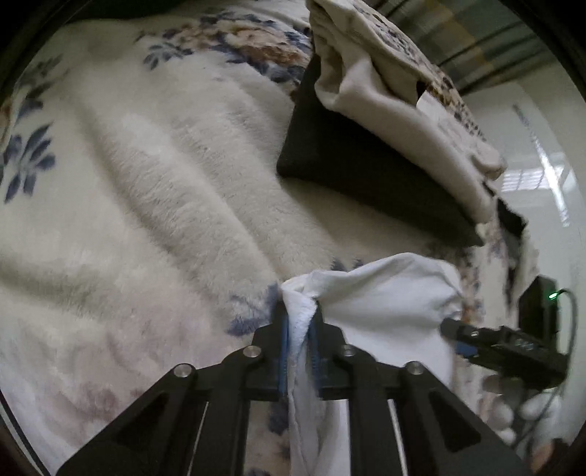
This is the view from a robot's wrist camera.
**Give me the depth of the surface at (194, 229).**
The camera is 4in from the surface at (194, 229).

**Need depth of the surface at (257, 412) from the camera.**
I'd say 4in.

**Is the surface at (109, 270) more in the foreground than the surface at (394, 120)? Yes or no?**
Yes

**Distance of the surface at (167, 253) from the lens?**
It's about 4in away.

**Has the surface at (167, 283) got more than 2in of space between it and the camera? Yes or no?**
Yes

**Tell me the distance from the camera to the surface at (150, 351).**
Its depth is about 3in.

